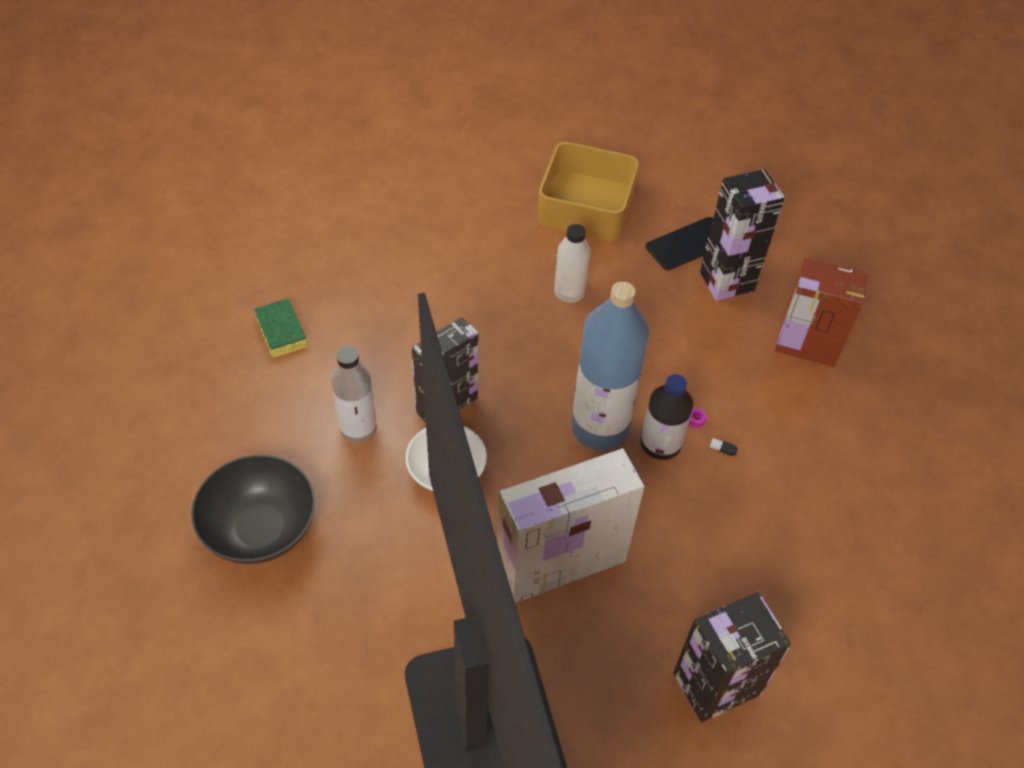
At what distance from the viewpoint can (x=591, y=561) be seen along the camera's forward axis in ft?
4.75

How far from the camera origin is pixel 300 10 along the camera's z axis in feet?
7.31

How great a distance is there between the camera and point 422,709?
4.445ft

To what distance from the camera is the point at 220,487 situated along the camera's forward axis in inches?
59.50

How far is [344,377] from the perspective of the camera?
4.877 ft

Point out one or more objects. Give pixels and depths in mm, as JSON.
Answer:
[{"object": "bottle", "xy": [609, 370], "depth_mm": 1447}]

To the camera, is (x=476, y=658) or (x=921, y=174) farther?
(x=921, y=174)

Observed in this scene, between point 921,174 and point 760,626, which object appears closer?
point 760,626

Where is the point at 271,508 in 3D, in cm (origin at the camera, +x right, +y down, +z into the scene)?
(-34.2, 17.7, 152.6)

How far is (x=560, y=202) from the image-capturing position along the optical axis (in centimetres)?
182.3

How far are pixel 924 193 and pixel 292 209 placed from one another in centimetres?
113.9

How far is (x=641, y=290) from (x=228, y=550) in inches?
30.98

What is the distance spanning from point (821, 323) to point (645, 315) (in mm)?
282

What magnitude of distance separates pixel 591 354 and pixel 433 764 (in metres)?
0.56

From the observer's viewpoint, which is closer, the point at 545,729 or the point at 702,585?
the point at 545,729

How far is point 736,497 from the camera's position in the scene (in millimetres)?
1564

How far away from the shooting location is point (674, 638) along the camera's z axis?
143.2cm

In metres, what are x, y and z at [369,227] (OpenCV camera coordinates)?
(-0.247, -0.272, 1.864)
